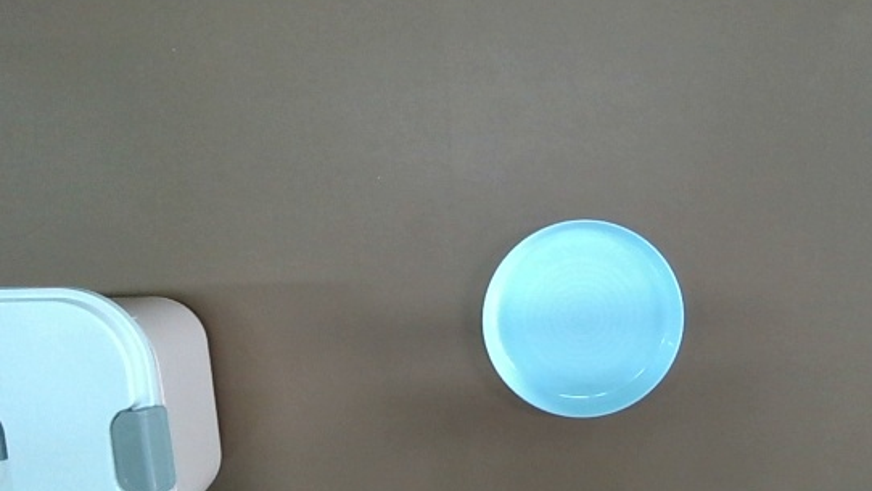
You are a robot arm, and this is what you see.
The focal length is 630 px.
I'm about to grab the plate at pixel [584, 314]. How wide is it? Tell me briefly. Around 18.3 cm, I'd say.
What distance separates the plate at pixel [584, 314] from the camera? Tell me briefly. Close to 58.1 cm.
